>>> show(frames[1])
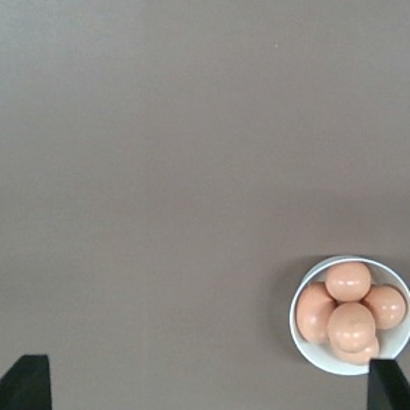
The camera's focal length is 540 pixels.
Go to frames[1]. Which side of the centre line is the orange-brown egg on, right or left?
right
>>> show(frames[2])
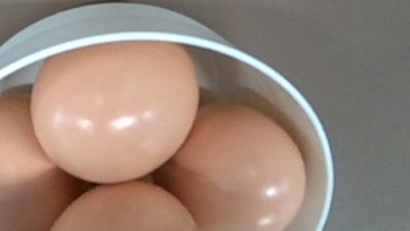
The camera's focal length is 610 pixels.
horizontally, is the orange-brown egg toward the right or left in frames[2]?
left
